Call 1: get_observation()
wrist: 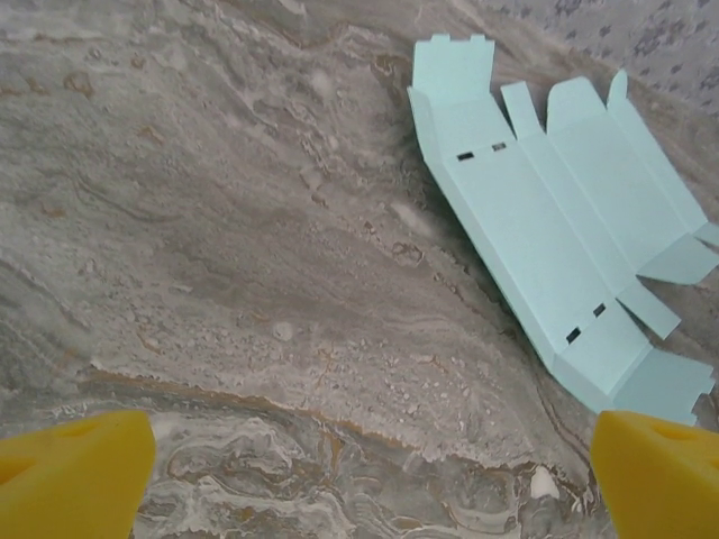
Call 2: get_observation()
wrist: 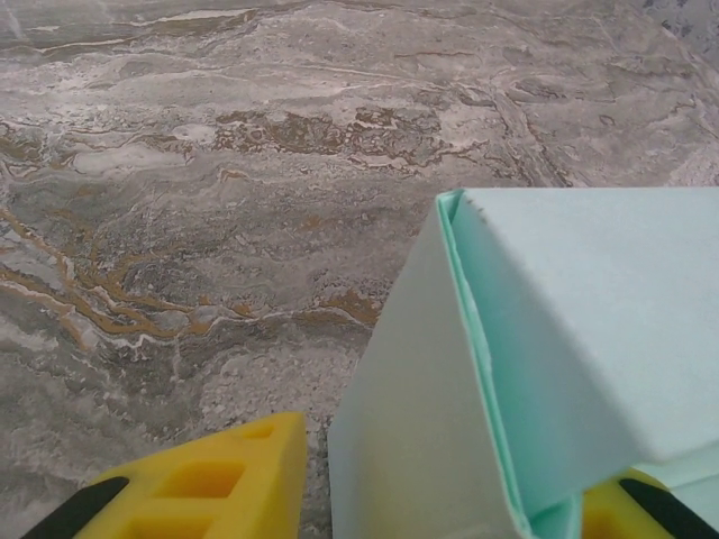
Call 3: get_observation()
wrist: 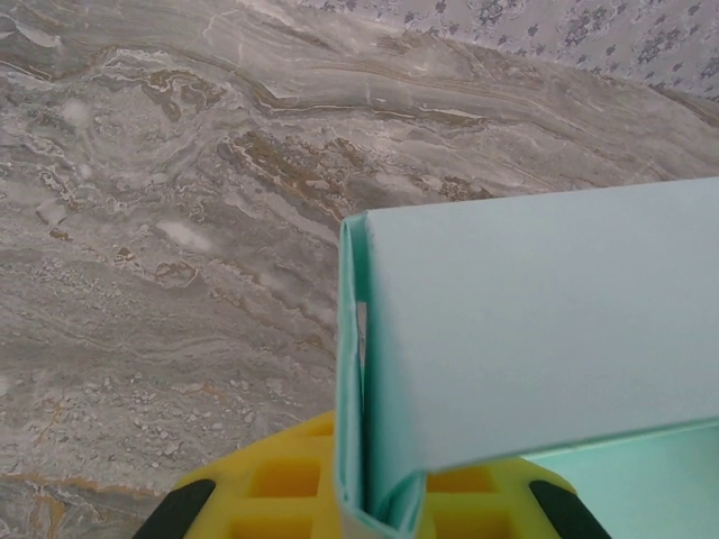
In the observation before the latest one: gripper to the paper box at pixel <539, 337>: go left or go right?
Right.

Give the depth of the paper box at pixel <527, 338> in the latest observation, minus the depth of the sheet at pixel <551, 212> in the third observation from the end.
-10.9 inches.

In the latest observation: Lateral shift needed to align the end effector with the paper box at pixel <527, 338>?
1.0 inches right.

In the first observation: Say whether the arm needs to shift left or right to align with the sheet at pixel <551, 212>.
Right.

